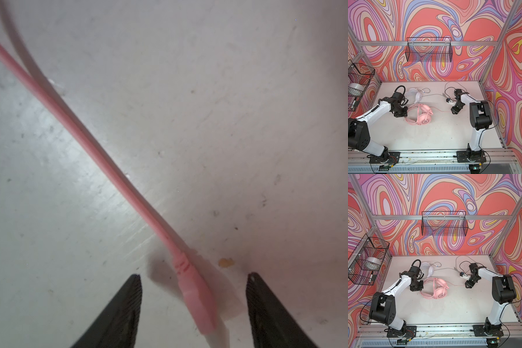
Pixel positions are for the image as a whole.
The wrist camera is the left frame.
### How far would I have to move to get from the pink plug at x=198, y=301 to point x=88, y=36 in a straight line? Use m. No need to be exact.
0.12 metres

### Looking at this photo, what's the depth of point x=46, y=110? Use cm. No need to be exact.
9 centimetres

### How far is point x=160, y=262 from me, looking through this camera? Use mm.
104 millimetres

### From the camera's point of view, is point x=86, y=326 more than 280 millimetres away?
No

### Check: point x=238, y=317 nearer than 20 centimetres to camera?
Yes

